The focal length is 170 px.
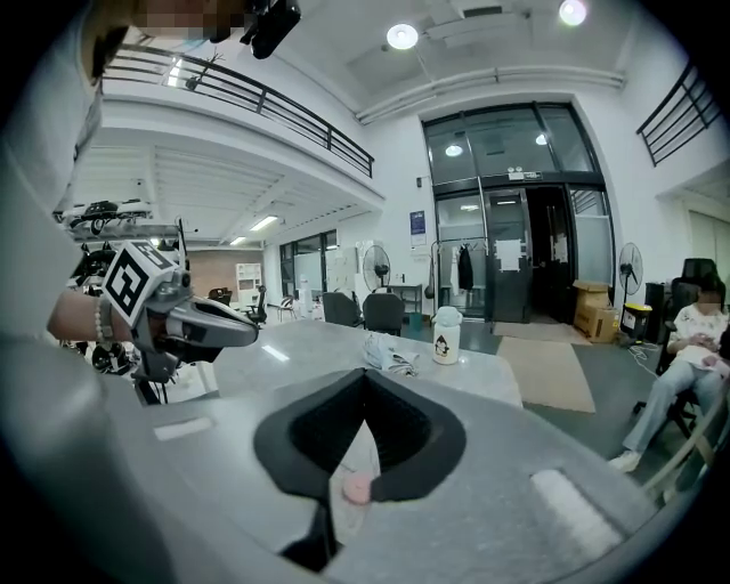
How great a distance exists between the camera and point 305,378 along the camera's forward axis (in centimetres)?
47.3

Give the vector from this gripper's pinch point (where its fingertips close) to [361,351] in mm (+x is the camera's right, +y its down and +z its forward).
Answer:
(-13, 206, 540)

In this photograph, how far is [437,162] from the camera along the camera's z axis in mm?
3022

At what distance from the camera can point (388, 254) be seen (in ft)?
11.65

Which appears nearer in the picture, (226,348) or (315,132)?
(226,348)

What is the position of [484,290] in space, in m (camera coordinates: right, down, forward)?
(2.213, 0.084, 2.855)

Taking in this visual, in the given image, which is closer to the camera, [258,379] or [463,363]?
[258,379]

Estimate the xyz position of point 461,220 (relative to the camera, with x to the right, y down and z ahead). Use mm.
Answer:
(1848, -1266, 2974)

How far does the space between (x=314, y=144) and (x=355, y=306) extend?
7.128ft

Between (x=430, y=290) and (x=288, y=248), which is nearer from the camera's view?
(x=430, y=290)

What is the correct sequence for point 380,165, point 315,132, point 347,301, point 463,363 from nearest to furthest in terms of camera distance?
point 463,363 < point 347,301 < point 315,132 < point 380,165

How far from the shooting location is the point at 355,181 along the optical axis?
106.69 inches

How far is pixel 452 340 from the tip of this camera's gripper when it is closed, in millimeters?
484

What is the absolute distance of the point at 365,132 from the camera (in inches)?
135.30

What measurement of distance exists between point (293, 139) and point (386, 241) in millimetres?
2475

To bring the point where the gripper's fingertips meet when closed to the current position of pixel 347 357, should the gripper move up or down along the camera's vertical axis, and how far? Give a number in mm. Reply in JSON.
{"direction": "down", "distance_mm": 212}

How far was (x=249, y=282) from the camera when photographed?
15.846ft

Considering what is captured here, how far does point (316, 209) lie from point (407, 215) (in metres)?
2.18

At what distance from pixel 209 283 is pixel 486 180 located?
24.648 feet

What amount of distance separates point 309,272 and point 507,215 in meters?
5.18

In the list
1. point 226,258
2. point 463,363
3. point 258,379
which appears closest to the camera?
point 258,379

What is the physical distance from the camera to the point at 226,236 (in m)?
4.32

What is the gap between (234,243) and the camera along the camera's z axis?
4.66 metres

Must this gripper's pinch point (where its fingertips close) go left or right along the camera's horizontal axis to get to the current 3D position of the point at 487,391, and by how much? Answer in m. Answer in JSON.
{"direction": "right", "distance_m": 0.314}

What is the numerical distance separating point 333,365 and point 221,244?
619.8cm

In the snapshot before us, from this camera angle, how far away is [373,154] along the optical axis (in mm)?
3450

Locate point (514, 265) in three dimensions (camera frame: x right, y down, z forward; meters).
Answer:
(2.652, -0.368, 2.491)
